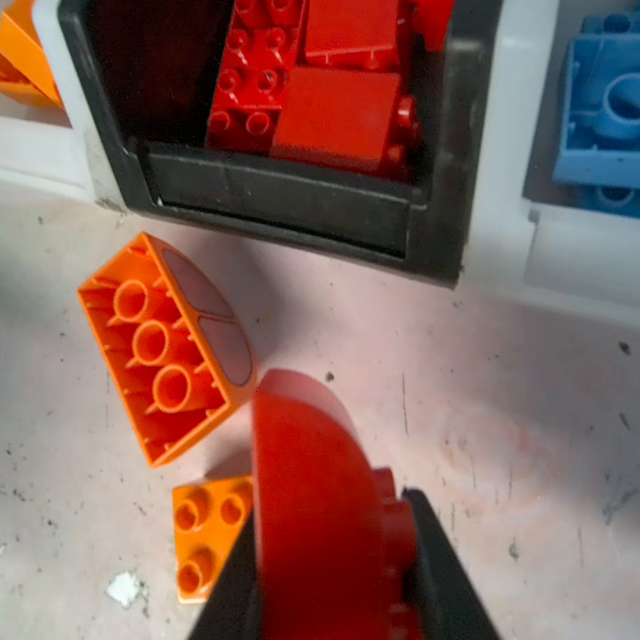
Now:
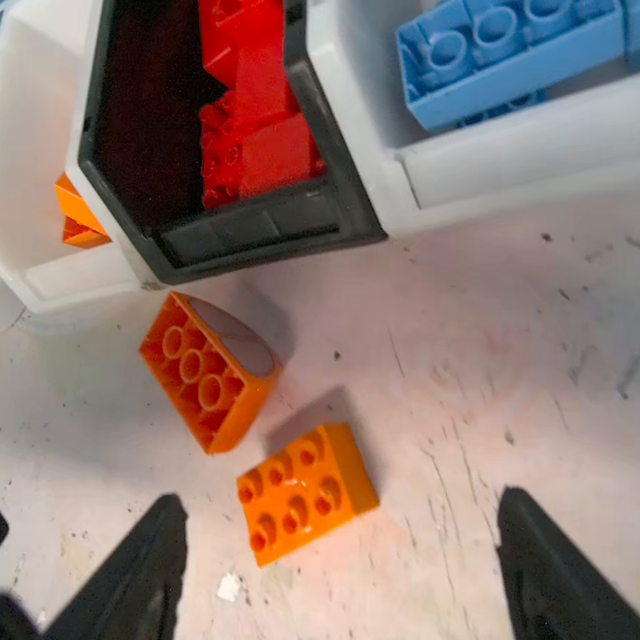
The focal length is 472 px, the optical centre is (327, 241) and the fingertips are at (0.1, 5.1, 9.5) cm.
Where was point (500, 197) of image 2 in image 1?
[624, 311]
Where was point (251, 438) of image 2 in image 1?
[201, 445]
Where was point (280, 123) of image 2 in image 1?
[354, 74]
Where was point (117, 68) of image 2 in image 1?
out of view
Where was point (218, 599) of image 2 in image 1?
[107, 597]
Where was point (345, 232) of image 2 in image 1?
[404, 258]
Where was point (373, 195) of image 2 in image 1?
[473, 240]
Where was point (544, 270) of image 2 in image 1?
[610, 384]
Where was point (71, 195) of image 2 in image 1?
[24, 36]
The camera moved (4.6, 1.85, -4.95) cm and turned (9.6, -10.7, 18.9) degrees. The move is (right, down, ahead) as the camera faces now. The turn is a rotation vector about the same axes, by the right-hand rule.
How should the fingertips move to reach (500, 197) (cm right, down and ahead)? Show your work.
In image 1: (624, 311)
Lens distortion: small
Corrected for the turn = (624, 311) rotated by (-9.6, 10.7, -18.9) degrees = (796, 274)
Shift in x = 796 - 500 = 296 px
Pixels from centre = 796 - 327 = 469 px
Depth = (focal length · move right - pixels from centre · move ahead) / shift = (472 · 4.6 - 469 · (-4.95)) / 296 = (2171.2 - (-2321.55)) / 296 = 4492.75 / 296 = 15.2 cm
Right of the camera = (x - centre x) · depth / focal length = (500 - 327) · 15.2 / 472 = 5.6 cm
Down from the camera = (y - centre y) · depth / focal length = (197 - 241) · 15.2 / 472 = -1.4 cm
From the fingertips = (right, down, depth) - fingertips = (5.6, -1.4, 15.2) - (0.1, 5.1, 9.5) = (5.5, -6.5, 5.7) cm
Between the fingers? no
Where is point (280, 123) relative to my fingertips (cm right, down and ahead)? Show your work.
In image 1: (354, 74)
Lens distortion: small
Corrected for the turn = (354, 74) rotated by (-9.6, 10.7, -18.9) degrees = (398, 142)
Shift in x = 398 - 280 = 118 px
Pixels from centre = 398 - 327 = 71 px
Depth = (focal length · move right - pixels from centre · move ahead) / shift = (472 · 4.6 - 71 · (-4.95)) / 118 = (2171.2 - (-351.45)) / 118 = 2522.65 / 118 = 21.4 cm
Right of the camera ≈ -2.2 cm
Down from the camera ≈ -5.0 cm
From the fingertips = (right, down, depth) - fingertips = (-2.2, -5.0, 21.4) - (0.1, 5.1, 9.5) = (-2.3, -10.1, 11.9) cm
Between the fingers? no
